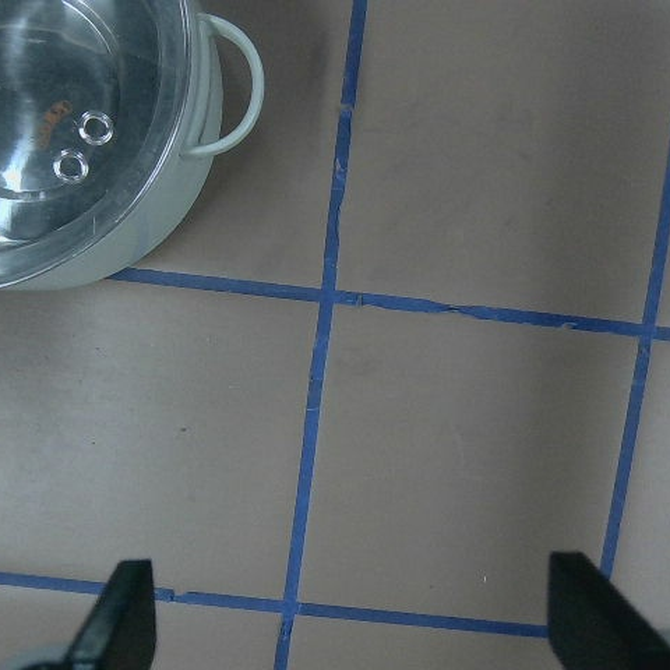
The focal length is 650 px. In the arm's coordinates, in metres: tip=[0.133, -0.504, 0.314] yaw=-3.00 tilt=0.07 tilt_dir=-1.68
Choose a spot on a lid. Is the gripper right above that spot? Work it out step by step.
Lid: at (2, 126)
Spot straight below the gripper: (309, 396)
Offset right in the picture ~ -0.164 m
Offset up in the picture ~ 0.167 m
Picture right, in the arm's axes = (cos(yaw), sin(yaw)) = (cos(-3.00), sin(-3.00)) = (-0.990, -0.141)
Picture up, in the arm's axes = (-sin(yaw), cos(yaw)) = (0.141, -0.990)
Move = offset right * picture right + offset up * picture up = -0.164 * (-0.990, -0.141) + 0.167 * (0.141, -0.990) = (0.186, -0.142) m
New position = tip + move = (0.133, -0.504) + (0.186, -0.142) = (0.319, -0.646) m
Distance to move = sqrt(0.186**2 + (-0.142)**2) = 0.234 m
Lined up (within 0.02 m)? 0.234 >= 0.02, so no
